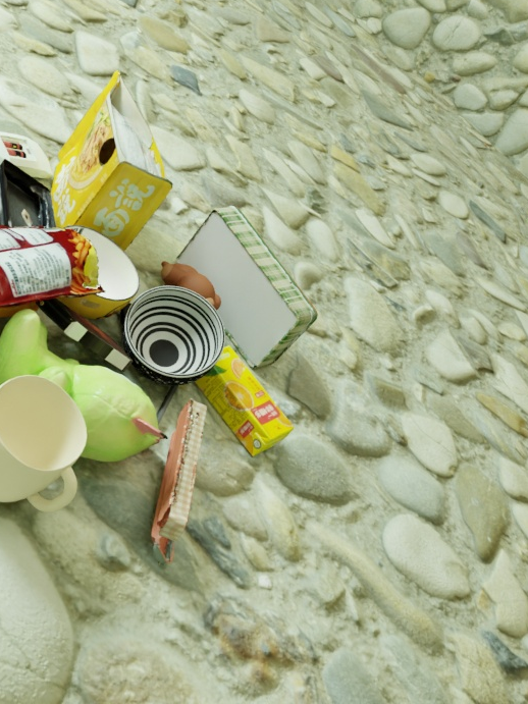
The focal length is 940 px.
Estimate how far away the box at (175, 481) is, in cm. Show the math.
Opposite edges: (196, 401), (163, 559)
Physical size ≈ 16.8 cm
Size in the image = √((196 − 163)² + (559 − 401)²) = 161 px
Depth = focal length × physical size ÷ size in the image = 940 × 16.8 ÷ 161 = 98.1 cm
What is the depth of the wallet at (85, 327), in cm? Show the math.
Opposite edges: (38, 302), (130, 362)
Physical size ≈ 12.1 cm
Size in the image = √((130 − 38)² + (362 − 302)²) = 110 px
Depth = focal length × physical size ÷ size in the image = 940 × 12.1 ÷ 110 = 103.4 cm
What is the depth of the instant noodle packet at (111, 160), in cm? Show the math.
Opposite edges: (139, 108), (57, 226)
Physical size ≈ 18.3 cm
Size in the image = √((139 − 57)² + (226 − 108)²) = 144 px
Depth = focal length × physical size ÷ size in the image = 940 × 18.3 ÷ 144 = 119.5 cm
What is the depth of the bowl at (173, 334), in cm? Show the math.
Opposite edges: (122, 334), (224, 334)
Physical size ≈ 12.1 cm
Size in the image = 224 − 122 = 102 px
Depth = focal length × physical size ÷ size in the image = 940 × 12.1 ÷ 102 = 111.5 cm
